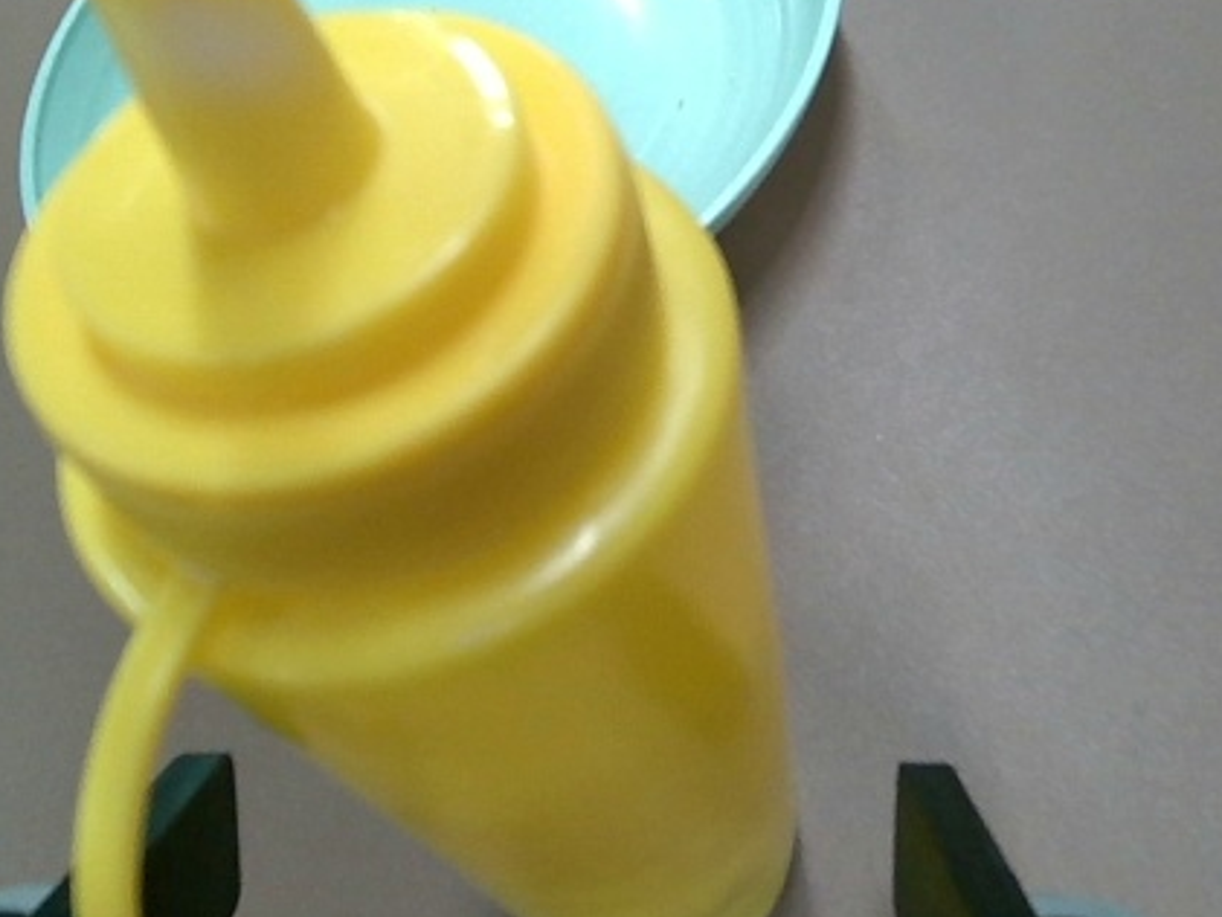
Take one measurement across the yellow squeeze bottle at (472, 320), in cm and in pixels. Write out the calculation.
Actual span: about 4.9 cm
Edges: (14, 376), (729, 290)
Apparent span = sqrt((729 - 14)^2 + (376 - 290)^2) = 720 px
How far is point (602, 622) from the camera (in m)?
0.082
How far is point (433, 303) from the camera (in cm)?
6.7
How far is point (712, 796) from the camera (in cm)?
12.3
